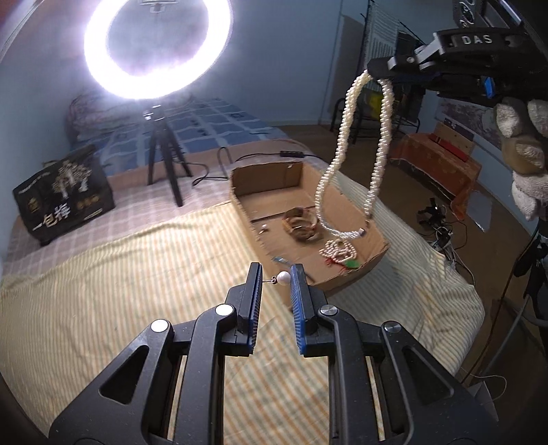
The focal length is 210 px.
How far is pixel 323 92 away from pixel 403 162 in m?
1.08

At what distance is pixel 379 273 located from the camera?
30.7 cm

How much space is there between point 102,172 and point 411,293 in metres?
0.61

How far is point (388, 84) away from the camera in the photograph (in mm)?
121

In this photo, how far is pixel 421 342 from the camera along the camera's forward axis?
21.1 cm

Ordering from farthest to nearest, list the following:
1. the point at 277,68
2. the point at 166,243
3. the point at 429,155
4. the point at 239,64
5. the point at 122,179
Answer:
the point at 277,68 > the point at 239,64 > the point at 429,155 > the point at 122,179 > the point at 166,243

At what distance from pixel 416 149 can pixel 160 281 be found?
174.3cm

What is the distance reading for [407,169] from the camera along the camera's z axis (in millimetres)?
1446

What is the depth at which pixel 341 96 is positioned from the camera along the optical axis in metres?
1.99

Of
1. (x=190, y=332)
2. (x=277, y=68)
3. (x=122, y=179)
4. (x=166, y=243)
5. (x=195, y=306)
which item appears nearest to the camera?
(x=190, y=332)

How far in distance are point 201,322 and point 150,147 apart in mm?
420

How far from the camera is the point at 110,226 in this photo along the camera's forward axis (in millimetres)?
320

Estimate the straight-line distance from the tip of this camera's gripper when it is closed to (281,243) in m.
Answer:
0.20

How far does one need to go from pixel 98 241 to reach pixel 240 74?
161.7 centimetres

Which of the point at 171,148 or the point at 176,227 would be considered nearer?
the point at 176,227

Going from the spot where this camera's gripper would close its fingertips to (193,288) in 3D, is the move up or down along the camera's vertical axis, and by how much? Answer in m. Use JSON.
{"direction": "down", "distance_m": 0.063}

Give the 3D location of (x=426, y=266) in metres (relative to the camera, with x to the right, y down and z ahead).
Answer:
(0.294, 0.098, 0.323)

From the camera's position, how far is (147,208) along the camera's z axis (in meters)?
0.37

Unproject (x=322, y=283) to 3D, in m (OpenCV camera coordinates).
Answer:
(0.052, 0.074, 0.221)

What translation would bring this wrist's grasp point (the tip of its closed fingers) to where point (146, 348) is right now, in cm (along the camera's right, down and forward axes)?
(-4.5, 1.2, -7.7)

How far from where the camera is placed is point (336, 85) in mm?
1862

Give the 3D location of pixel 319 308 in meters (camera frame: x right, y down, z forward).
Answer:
(0.019, 0.038, 0.081)

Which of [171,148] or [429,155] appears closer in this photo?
[171,148]

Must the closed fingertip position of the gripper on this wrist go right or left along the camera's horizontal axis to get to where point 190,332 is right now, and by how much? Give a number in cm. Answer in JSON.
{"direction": "left", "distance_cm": 3.2}

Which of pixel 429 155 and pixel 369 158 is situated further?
pixel 369 158

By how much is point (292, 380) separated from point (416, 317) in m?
0.21

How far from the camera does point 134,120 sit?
2.698ft
